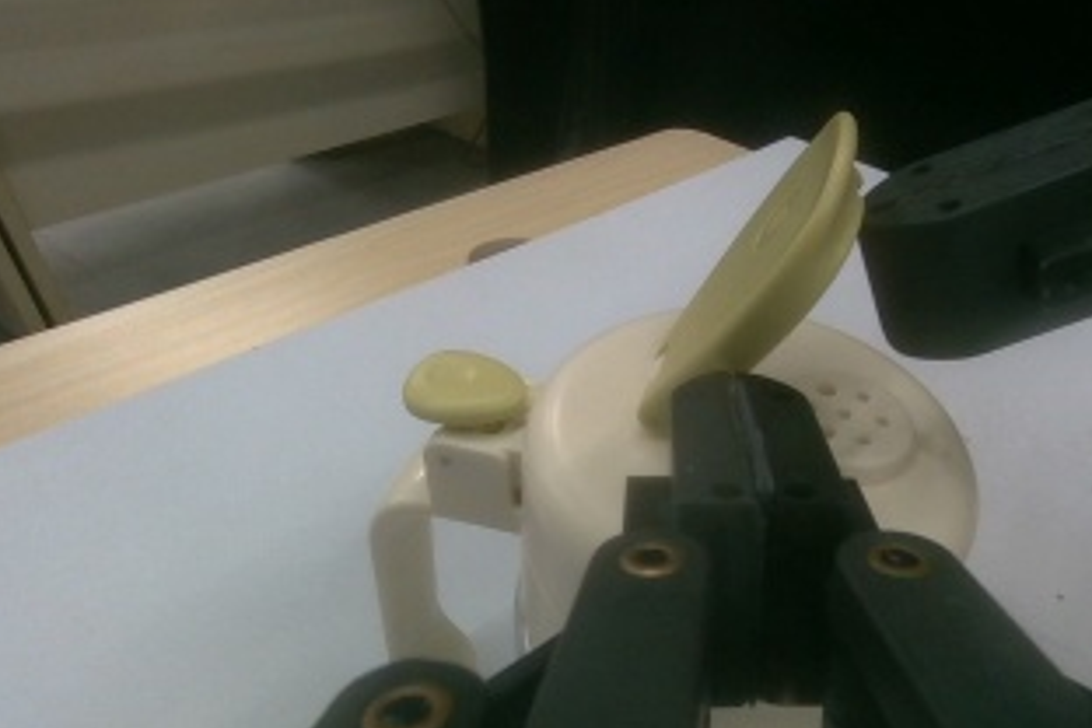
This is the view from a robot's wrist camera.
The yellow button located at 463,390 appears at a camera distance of 13.7 cm.
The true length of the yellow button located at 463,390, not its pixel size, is 2.2 cm.
